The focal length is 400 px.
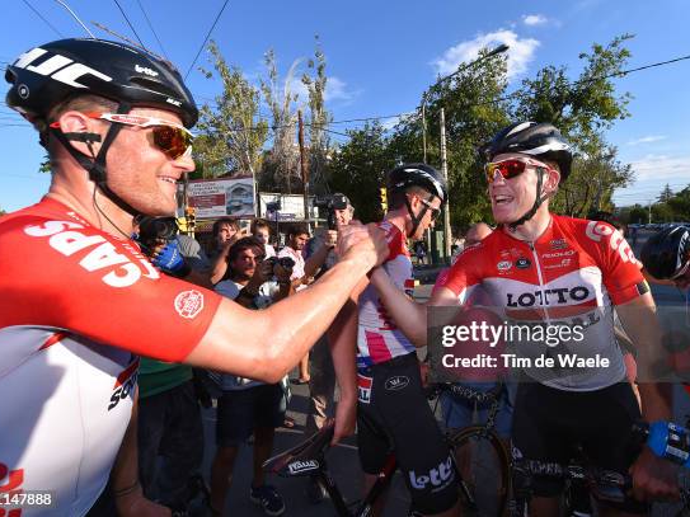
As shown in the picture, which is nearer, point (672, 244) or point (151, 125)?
point (151, 125)

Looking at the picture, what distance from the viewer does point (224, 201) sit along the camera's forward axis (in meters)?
31.4

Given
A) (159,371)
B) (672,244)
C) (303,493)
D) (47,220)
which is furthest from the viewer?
(303,493)

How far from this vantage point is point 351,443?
466 cm

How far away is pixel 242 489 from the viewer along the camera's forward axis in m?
4.01

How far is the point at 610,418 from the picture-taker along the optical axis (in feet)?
7.23

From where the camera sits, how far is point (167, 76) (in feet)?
5.34

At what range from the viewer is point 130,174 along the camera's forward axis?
4.93 ft

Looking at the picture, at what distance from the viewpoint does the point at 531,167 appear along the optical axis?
8.00 ft

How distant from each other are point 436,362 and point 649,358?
116 centimetres

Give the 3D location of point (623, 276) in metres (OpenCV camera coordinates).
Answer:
(1.51, 0.10, 2.12)

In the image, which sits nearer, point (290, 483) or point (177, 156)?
point (177, 156)

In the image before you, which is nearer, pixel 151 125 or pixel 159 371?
pixel 151 125

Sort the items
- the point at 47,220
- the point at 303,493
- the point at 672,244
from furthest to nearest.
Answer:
the point at 303,493 > the point at 672,244 > the point at 47,220

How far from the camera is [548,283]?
231 cm

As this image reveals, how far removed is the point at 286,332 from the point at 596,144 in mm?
32173

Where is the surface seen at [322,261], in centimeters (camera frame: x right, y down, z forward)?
(-28, 3, 489)

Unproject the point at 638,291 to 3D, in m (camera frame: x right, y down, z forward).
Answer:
(1.58, 0.18, 2.09)

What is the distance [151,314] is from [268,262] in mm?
2648

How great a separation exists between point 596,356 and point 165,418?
121 inches

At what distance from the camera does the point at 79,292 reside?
3.37 feet

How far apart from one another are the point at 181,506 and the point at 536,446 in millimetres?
2658

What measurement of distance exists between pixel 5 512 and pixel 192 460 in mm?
2252
